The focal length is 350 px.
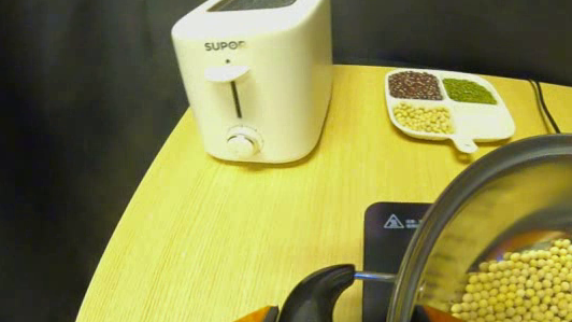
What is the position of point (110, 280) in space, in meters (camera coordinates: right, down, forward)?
(-0.157, 0.113, 0.254)

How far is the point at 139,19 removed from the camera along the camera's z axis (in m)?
0.433

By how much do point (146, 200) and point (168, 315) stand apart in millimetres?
136

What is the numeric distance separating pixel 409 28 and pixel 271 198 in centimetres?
32.3

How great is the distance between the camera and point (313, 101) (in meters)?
0.312

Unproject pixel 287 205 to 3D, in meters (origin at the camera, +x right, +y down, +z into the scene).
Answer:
(0.001, 0.043, 0.294)

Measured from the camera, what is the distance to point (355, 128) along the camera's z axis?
363mm

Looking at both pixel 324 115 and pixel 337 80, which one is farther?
pixel 337 80

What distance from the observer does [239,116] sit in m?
0.298

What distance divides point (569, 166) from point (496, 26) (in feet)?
1.138

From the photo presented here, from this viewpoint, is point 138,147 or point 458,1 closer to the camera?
point 458,1

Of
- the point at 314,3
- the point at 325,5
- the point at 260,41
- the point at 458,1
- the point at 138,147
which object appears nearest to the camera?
the point at 260,41

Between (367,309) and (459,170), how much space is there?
0.190 metres

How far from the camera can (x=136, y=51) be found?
45.2 centimetres

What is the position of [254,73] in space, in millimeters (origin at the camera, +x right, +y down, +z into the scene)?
(-27, -78, 265)

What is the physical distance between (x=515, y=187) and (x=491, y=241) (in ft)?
0.127

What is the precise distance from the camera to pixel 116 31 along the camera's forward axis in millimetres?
412

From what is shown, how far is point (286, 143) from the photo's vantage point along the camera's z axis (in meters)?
0.315

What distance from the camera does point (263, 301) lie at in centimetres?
22.7

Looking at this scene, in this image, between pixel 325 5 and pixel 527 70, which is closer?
pixel 325 5

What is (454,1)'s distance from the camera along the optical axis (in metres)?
0.368

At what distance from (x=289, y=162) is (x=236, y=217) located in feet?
0.268

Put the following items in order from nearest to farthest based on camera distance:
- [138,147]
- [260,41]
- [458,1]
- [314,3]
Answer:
[260,41] → [314,3] → [458,1] → [138,147]
